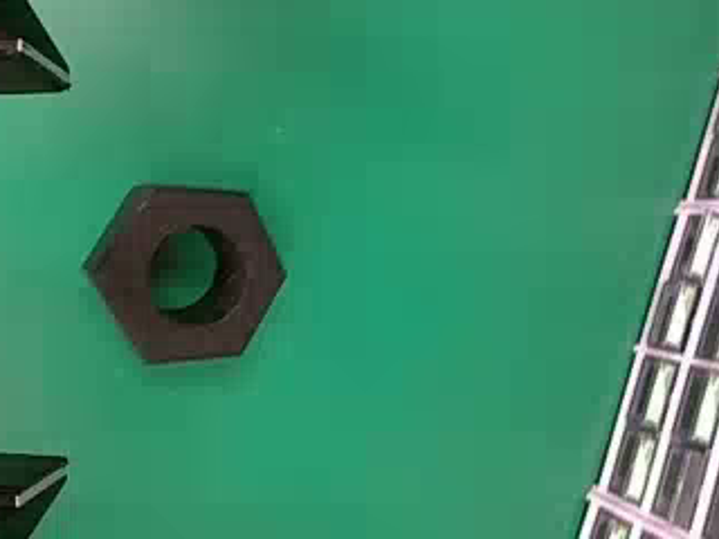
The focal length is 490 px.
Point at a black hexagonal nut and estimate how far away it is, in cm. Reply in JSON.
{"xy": [205, 331], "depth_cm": 24.8}
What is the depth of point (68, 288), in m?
0.259
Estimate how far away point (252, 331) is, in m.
0.262
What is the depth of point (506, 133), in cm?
40.4
